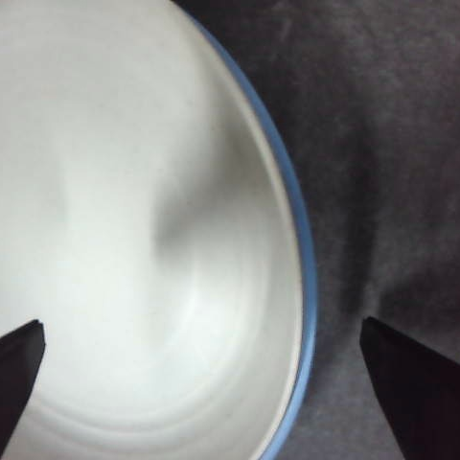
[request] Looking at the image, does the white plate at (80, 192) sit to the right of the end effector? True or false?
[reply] false
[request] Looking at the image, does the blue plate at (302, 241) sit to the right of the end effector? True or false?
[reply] true
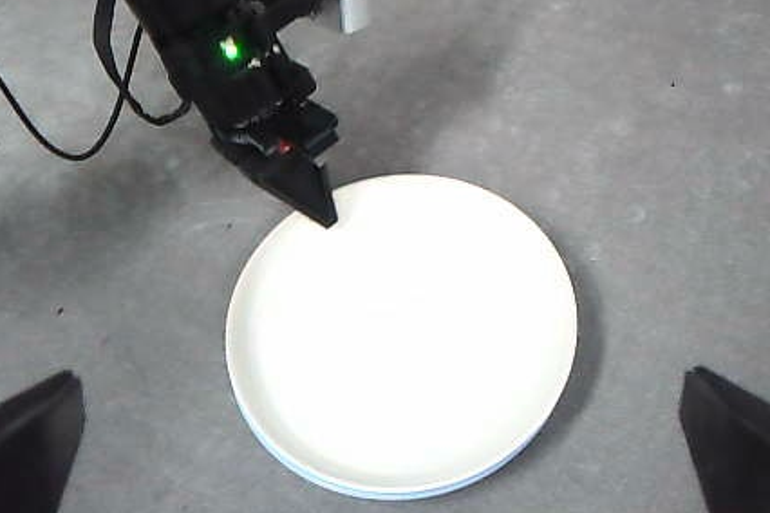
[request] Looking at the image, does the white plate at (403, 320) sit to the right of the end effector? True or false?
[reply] true
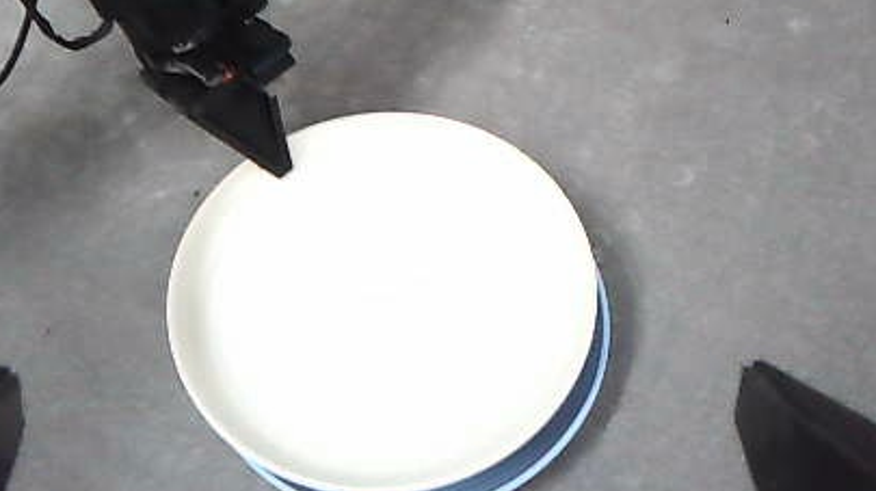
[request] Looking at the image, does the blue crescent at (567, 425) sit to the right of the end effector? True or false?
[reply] true
